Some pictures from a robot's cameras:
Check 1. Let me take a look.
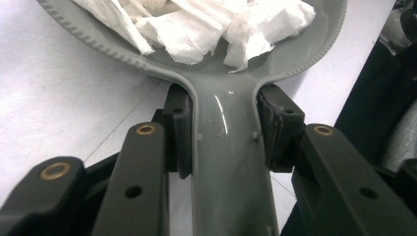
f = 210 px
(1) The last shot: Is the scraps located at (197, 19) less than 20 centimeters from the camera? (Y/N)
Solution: Y
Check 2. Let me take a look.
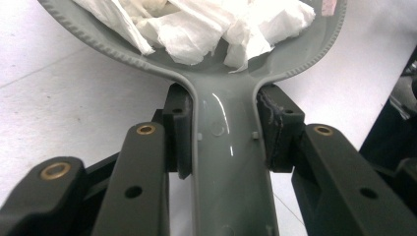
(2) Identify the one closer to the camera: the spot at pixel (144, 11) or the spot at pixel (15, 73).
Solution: spot at pixel (144, 11)
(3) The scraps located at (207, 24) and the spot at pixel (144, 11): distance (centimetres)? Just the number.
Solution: 3.2
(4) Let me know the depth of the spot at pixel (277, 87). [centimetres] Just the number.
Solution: 10.5
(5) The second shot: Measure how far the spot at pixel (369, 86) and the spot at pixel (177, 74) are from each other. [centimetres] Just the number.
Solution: 21.0
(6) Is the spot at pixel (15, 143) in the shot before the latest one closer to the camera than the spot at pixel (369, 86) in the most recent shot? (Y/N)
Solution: Y
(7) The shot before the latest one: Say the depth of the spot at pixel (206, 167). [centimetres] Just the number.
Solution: 8.6
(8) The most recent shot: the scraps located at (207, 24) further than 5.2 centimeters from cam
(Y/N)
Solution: Y
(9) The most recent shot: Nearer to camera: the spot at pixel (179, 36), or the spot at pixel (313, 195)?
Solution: spot at pixel (313, 195)
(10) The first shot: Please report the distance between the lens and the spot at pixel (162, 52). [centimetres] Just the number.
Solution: 10.7
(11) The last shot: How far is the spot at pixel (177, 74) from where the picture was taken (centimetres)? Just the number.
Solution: 9.5
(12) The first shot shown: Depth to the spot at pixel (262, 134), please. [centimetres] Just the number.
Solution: 9.3
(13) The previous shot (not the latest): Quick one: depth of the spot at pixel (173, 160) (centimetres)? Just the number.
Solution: 8.6
